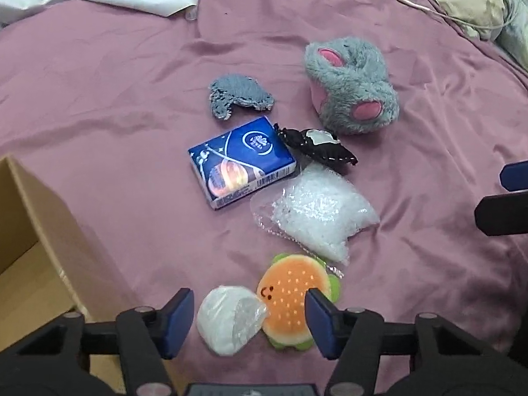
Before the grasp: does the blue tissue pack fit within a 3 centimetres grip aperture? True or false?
False
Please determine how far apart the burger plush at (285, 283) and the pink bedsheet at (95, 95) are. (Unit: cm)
27.1 centimetres
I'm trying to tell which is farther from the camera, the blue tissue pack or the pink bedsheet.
The pink bedsheet
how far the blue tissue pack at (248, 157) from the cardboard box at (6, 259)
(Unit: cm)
21.0 centimetres
